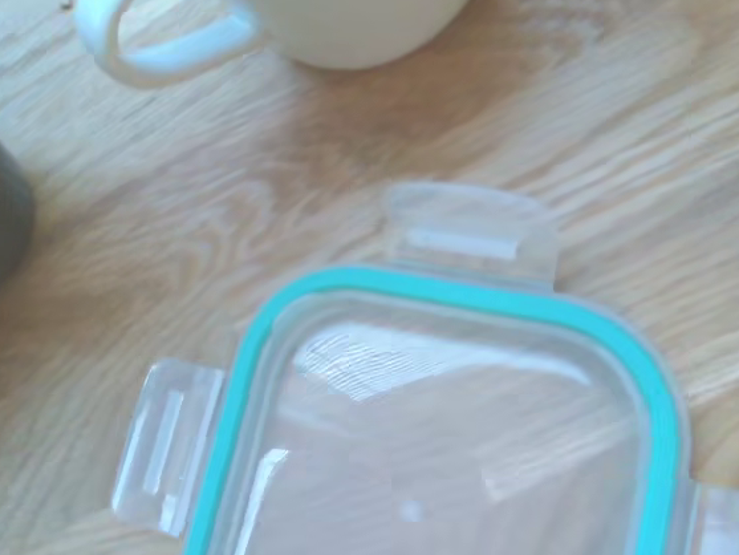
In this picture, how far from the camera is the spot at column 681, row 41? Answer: 23.5cm
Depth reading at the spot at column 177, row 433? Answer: 24.9cm
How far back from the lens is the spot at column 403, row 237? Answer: 24.5cm
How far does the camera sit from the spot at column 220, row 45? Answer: 23.9cm
